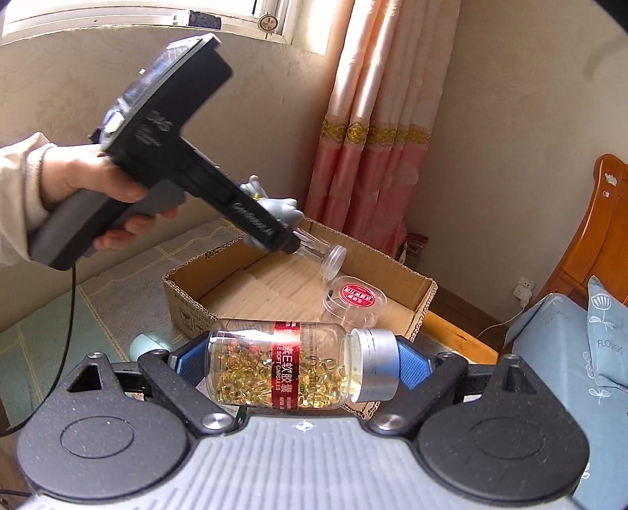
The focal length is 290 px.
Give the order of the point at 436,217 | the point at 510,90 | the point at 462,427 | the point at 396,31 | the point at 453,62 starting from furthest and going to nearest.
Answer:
the point at 436,217, the point at 453,62, the point at 510,90, the point at 396,31, the point at 462,427

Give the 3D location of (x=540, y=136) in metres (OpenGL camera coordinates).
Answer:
(0.936, 0.530, -0.789)

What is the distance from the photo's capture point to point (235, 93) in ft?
1.453

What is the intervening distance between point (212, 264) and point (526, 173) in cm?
121.5

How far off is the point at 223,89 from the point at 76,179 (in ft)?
1.298

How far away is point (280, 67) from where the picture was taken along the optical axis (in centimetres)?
48.8

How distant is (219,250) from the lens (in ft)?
1.174

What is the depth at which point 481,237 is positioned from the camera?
112.9 centimetres

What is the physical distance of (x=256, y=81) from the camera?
463 millimetres

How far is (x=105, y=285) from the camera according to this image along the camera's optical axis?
0.360 m

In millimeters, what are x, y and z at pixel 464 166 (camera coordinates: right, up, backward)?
(671, 434, -1048)

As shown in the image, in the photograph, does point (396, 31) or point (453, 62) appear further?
point (453, 62)

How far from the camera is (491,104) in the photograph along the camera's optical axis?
856 millimetres

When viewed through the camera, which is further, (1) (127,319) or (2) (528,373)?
(1) (127,319)

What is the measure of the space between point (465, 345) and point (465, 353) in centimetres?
2.0

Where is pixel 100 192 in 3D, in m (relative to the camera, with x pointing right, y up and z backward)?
(-0.111, 0.042, -0.126)

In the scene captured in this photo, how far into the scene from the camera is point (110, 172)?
0.388ft

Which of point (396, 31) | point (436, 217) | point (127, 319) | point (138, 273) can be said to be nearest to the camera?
point (127, 319)

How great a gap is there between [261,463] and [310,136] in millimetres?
753

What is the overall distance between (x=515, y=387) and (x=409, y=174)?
3.258 ft

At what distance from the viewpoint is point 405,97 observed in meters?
0.673

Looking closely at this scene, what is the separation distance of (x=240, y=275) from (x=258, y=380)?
12.13 inches

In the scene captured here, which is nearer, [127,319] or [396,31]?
[127,319]
